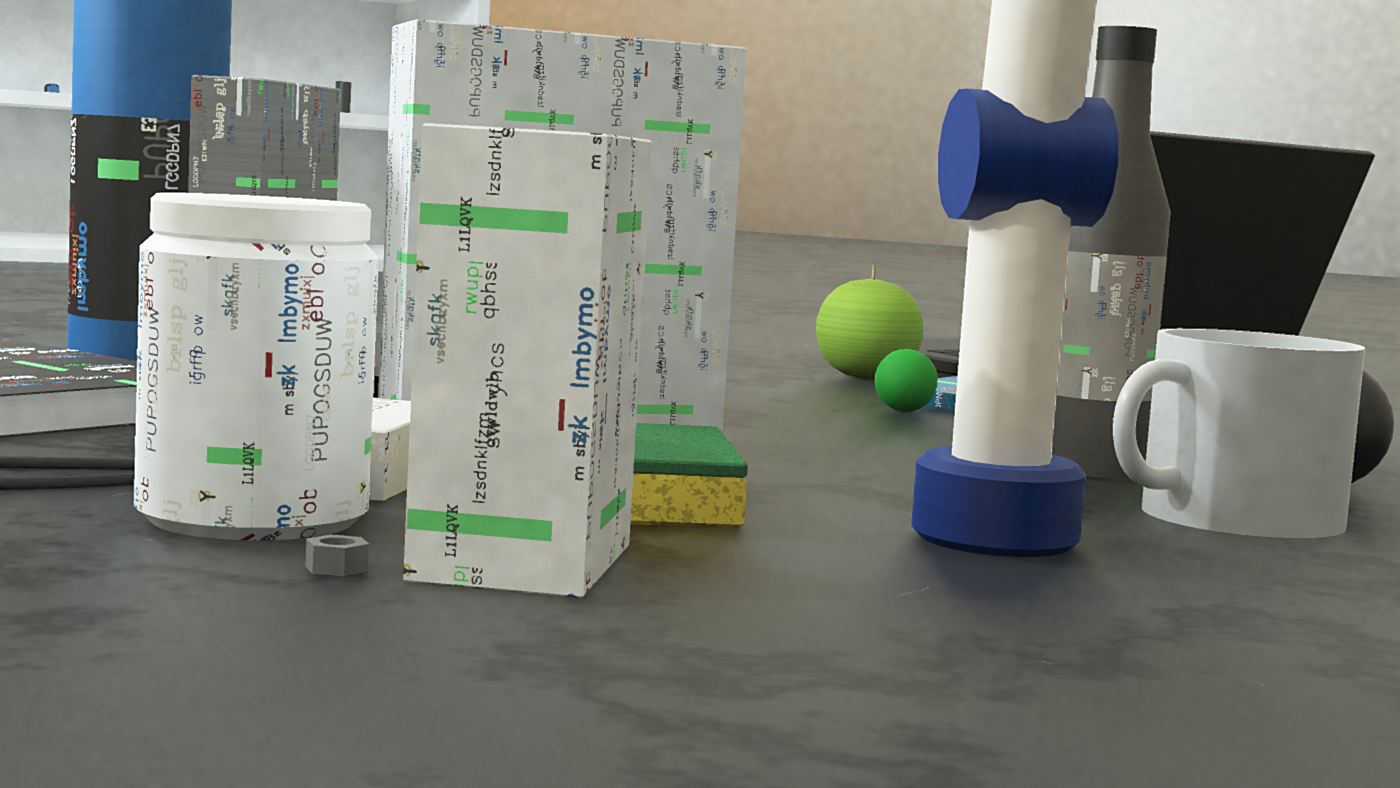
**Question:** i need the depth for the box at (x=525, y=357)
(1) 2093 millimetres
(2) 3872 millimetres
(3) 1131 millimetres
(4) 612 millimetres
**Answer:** 4

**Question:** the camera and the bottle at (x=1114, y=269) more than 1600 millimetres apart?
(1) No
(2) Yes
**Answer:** 1

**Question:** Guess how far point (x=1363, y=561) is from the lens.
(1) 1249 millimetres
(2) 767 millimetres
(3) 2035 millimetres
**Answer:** 2

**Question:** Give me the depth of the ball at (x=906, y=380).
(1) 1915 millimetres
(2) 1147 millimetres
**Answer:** 2

